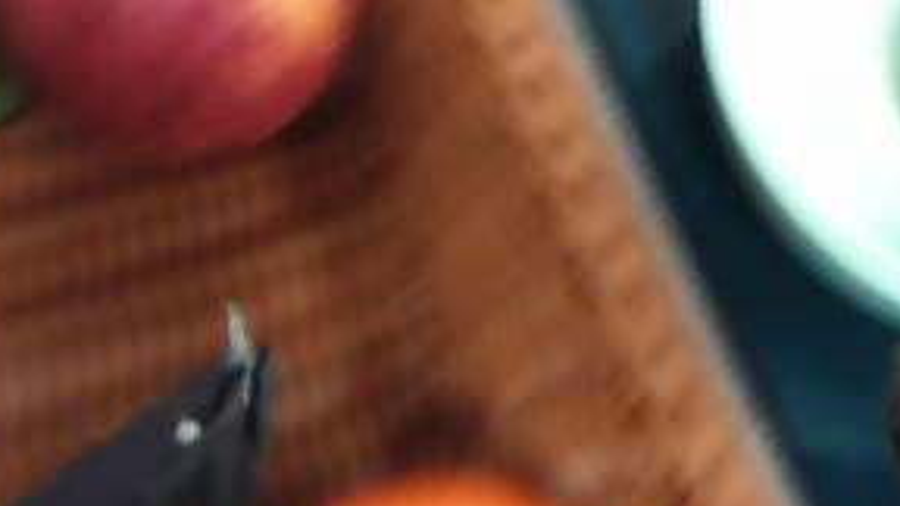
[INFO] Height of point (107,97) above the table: 5.8cm
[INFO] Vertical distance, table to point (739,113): 6.1cm
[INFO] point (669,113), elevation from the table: 0.0cm
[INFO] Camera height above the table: 31.3cm
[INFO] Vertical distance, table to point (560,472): 3.7cm
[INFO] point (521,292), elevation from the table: 4.5cm
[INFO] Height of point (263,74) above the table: 5.9cm
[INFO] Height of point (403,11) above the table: 4.2cm
